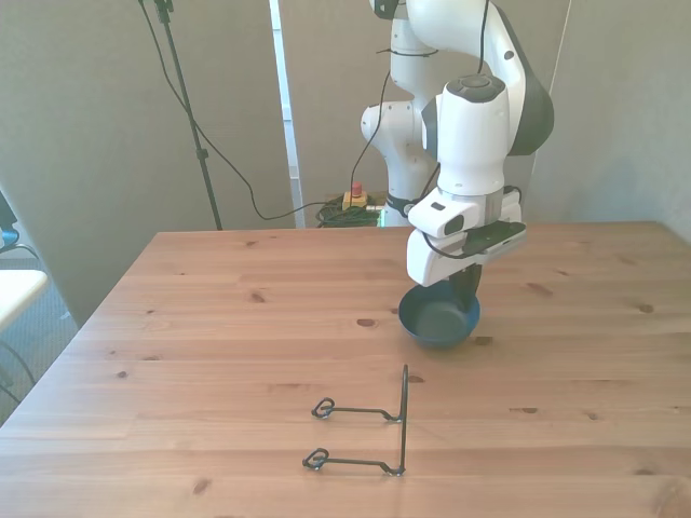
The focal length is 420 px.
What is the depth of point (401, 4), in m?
0.80
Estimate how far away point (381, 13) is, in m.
0.82
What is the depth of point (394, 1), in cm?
79.3
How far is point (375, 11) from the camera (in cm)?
82.4
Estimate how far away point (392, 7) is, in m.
0.80
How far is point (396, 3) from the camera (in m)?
0.80
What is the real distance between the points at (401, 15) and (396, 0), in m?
0.04
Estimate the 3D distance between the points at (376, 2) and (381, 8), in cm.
1.4
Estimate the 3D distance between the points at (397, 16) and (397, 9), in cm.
2.2
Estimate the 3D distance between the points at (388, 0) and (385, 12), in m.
0.03
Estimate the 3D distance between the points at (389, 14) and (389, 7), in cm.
2.1
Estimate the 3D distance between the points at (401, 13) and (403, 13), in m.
0.004
